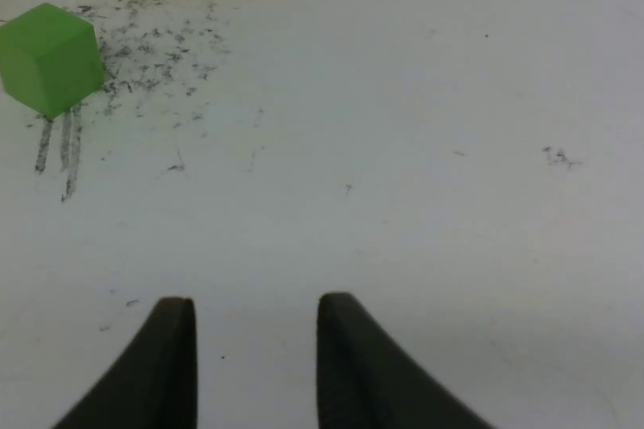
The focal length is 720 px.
How far does the green cube at (47, 60) lie from the point of view of this shot? (in centimetres) No need to be exact. Answer in a sentence.
=> The green cube at (47, 60) sits about 31 cm away.
Teleop here, how wide is the green cube at (47, 60) so I can set the jaws? (in centimetres) No need to be exact. Answer in a sentence.
=> It's about 5 cm across.
How far do you reckon the white tablecloth at (457, 104) is from the green cube at (47, 60)? (in centimetres) No need to be exact. Tell me briefly.
=> approx 19 cm
If I'm looking through this camera, how far away is the white tablecloth at (457, 104)? (in centimetres) No need to be exact. Tell me briefly.
=> Roughly 33 cm from the viewpoint.
